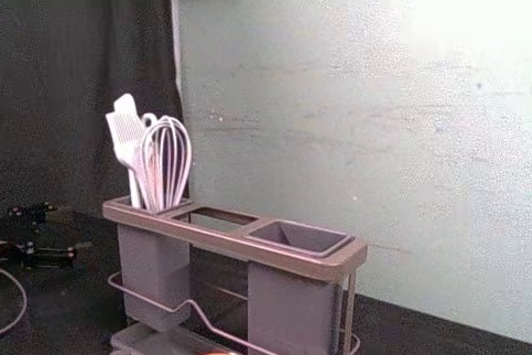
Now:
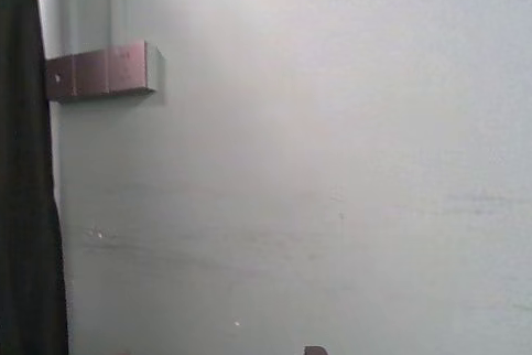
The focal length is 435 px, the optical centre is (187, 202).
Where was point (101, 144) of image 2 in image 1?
[222, 28]
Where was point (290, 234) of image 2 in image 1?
[419, 106]
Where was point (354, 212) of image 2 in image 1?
[495, 79]
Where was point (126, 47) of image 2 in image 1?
out of view
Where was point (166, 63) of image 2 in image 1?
out of view
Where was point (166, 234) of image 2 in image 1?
[287, 113]
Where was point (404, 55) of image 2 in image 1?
out of view
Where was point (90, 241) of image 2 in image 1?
[211, 125]
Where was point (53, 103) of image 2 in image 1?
out of view
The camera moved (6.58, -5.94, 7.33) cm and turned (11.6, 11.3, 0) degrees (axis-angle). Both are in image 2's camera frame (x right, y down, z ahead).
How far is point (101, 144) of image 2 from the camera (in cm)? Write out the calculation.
In image 1: (222, 28)
Lens distortion: small
Without the rotation = (222, 28) rotated by (-11.6, -11.3, 0) degrees = (136, 124)
Disparity in x = 136 - 101 = 35 px
Pixels from centre = 136 - 187 = -51 px
Depth = (focal length * move right - pixels from centre * move ahead) / disparity = (435 * 6.58 - (-51) * 7.33) / 35 = (2862.3 - (-373.83)) / 35 = 3236.13 / 35 = 92.5 cm
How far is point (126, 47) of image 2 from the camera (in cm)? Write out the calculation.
In image 1: out of view, so can't triangulate
Depth ~ 80.6 cm
